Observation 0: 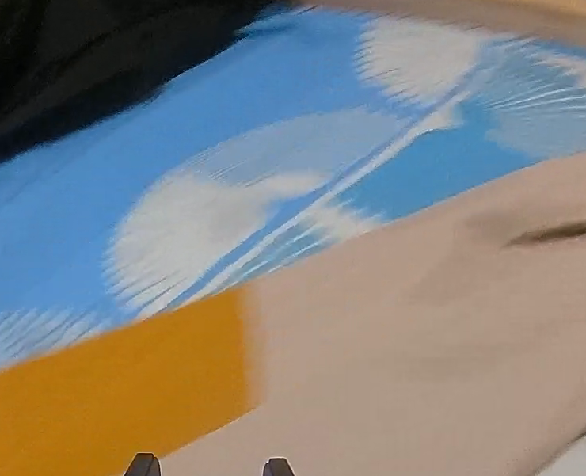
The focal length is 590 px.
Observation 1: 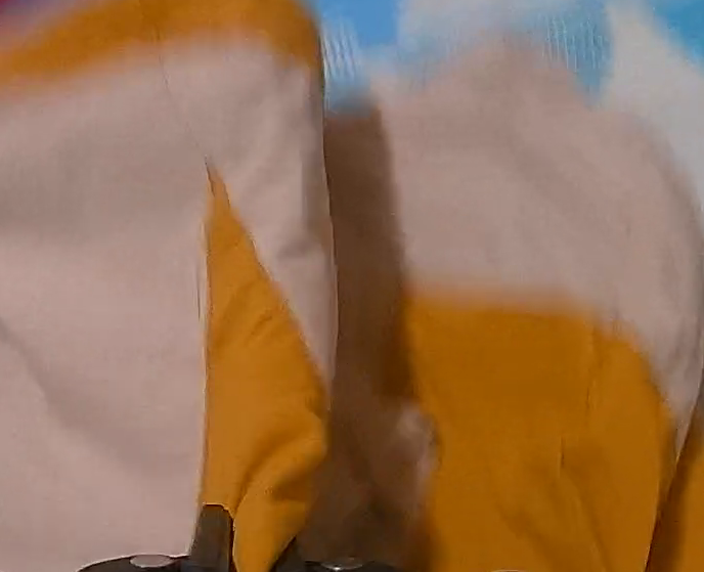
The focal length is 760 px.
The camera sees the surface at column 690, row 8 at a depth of 0.40 m.
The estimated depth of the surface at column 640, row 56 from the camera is 0.39 m.
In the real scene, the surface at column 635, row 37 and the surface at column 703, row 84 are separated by 0.06 m, point to point.
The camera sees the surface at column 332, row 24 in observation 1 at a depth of 0.52 m.
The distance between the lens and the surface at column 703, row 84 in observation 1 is 0.36 m.
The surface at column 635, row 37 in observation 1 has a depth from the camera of 0.40 m.
